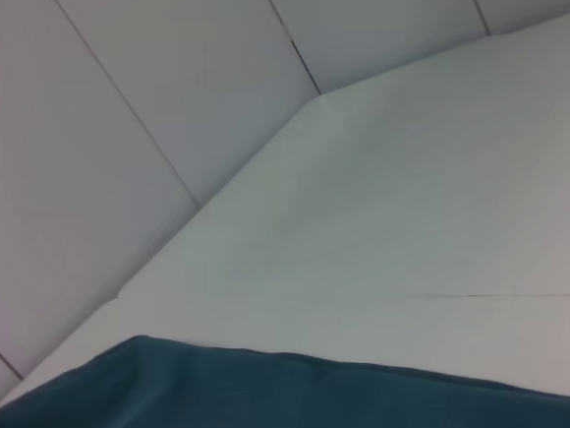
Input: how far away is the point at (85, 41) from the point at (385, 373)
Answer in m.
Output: 0.714 meters.
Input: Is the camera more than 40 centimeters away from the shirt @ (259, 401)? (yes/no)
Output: Yes.
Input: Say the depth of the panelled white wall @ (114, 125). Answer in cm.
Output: 93.7 centimeters.
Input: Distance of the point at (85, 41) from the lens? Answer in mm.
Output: 910 millimeters.
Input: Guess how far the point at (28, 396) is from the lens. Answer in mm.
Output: 679 millimeters.
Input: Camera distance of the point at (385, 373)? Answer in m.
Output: 0.431 meters.
